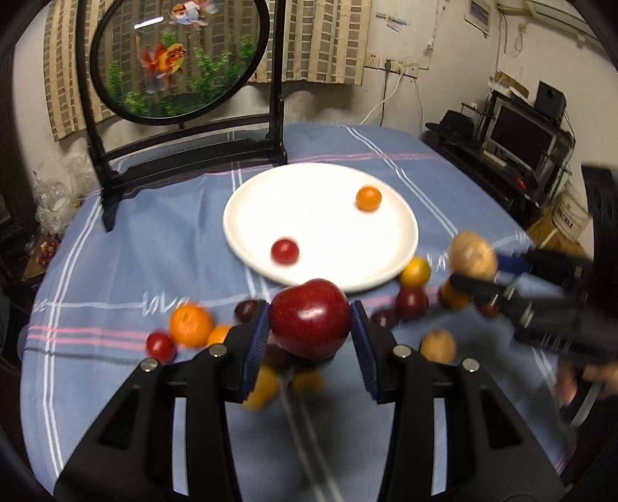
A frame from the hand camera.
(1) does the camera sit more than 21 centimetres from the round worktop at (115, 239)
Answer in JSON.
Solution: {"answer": true}
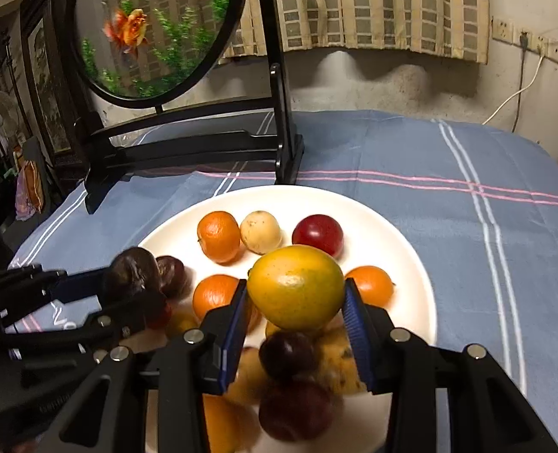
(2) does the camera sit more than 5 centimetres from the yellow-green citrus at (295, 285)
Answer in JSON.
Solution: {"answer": true}
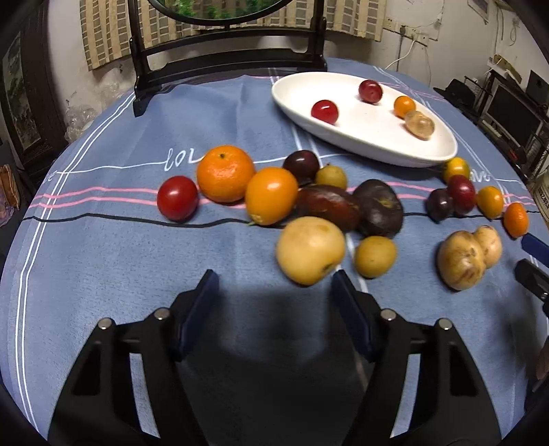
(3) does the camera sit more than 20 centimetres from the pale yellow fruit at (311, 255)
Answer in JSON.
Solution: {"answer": false}
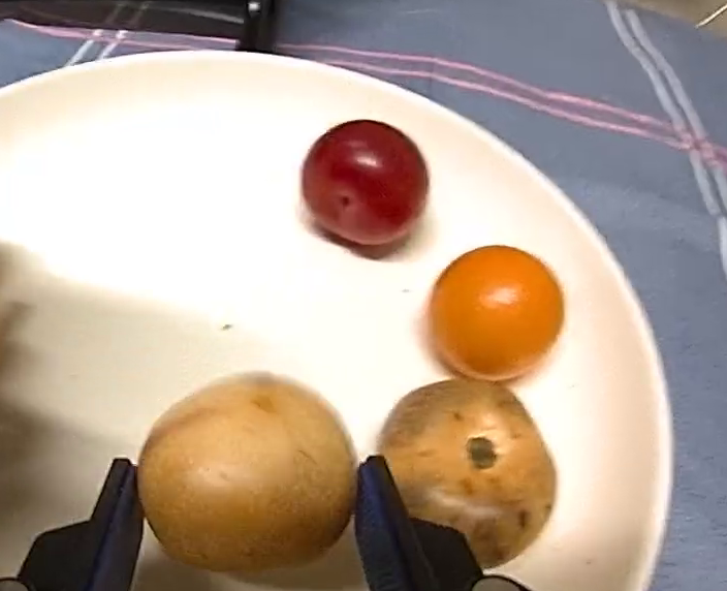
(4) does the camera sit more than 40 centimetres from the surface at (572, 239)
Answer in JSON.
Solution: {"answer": false}
